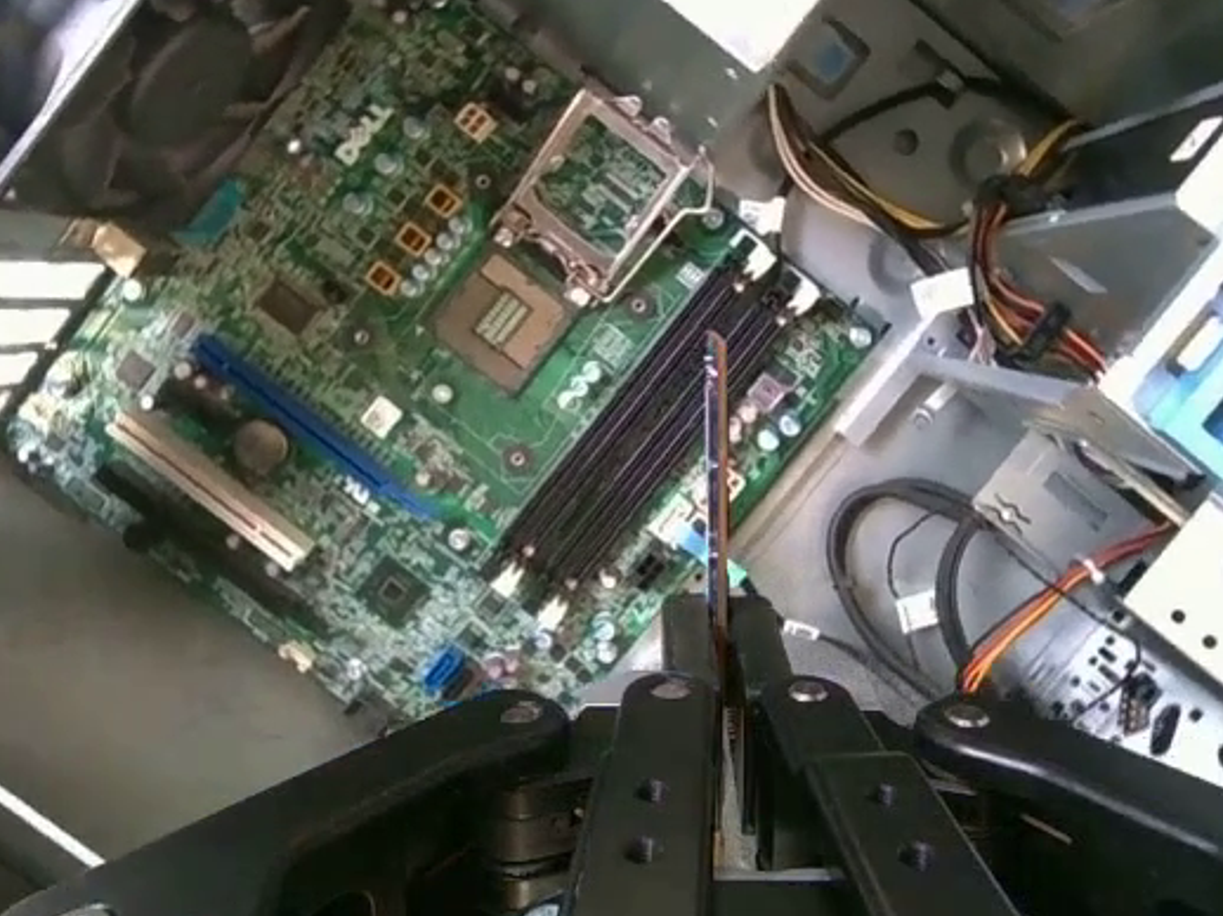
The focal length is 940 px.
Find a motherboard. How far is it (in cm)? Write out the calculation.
Pixel: (393, 409)
Edges: (243, 621), (654, 128)
Size in pixels = √((654 − 243)² + (621 − 128)²) = 642 px
Physical size ≈ 24.8 cm
Depth = focal length × physical size ÷ size in pixels = 940 × 24.8 ÷ 642 = 36.3 cm
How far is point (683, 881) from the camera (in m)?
0.08
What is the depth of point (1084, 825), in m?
0.09
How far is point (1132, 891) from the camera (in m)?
0.09
